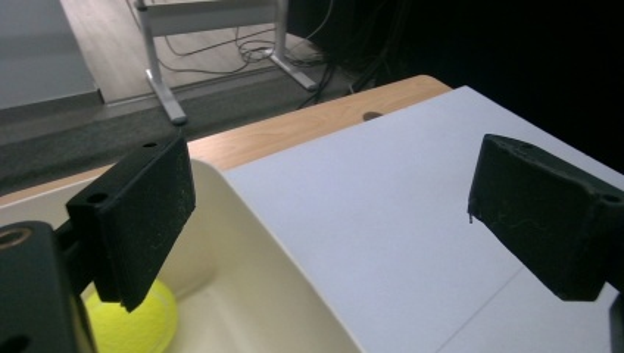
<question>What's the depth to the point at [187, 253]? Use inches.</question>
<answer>10.8 inches</answer>
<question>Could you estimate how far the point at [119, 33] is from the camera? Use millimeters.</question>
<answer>2166 millimeters</answer>
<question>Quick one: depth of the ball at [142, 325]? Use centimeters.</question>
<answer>21.5 centimeters</answer>
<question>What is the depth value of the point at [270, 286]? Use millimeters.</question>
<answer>209 millimeters</answer>
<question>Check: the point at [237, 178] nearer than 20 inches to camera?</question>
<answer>yes</answer>
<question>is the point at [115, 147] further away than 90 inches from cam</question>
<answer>no</answer>
